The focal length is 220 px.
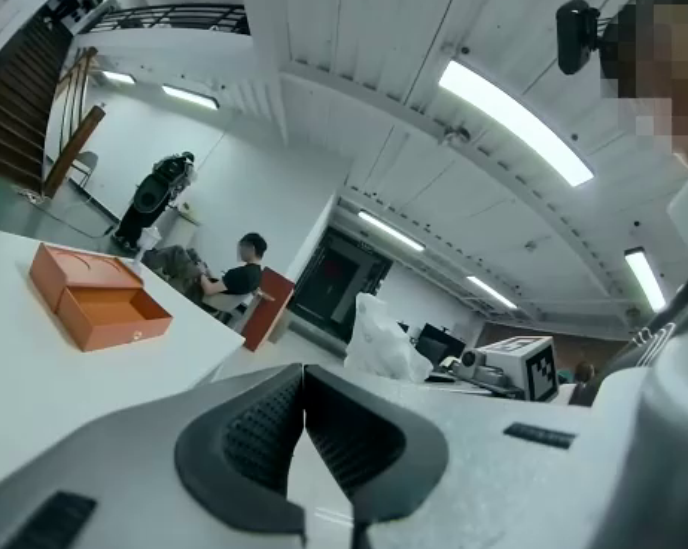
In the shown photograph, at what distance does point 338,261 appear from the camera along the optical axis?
16.414 feet

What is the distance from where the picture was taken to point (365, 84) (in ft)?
5.468

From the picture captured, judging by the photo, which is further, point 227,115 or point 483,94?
point 227,115

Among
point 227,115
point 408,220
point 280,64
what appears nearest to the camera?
point 280,64

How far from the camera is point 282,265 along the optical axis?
2.747 metres

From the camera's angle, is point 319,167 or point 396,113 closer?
point 396,113

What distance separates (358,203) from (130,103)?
4.732 metres

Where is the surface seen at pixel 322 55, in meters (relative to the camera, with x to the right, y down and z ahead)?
(-0.097, -1.946, 1.486)

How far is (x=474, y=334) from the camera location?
17.575 ft

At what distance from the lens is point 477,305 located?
5184 millimetres

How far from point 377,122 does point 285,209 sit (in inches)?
59.87

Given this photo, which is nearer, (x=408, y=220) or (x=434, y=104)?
(x=434, y=104)

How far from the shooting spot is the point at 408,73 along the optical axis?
1412 millimetres

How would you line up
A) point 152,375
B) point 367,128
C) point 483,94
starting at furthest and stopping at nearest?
point 367,128
point 483,94
point 152,375

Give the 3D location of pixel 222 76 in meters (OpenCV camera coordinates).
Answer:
(-1.465, -2.602, 2.000)

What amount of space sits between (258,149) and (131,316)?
3059 mm

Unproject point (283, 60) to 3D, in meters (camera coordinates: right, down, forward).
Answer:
(-0.468, -2.007, 1.517)

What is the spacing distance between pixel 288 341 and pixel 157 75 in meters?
5.263

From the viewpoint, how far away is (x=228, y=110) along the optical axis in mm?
2649

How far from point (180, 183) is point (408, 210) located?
326.0 centimetres

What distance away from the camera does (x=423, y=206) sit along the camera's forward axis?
3.177m

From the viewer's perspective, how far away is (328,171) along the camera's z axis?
2912 mm

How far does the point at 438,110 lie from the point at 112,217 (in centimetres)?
439.2
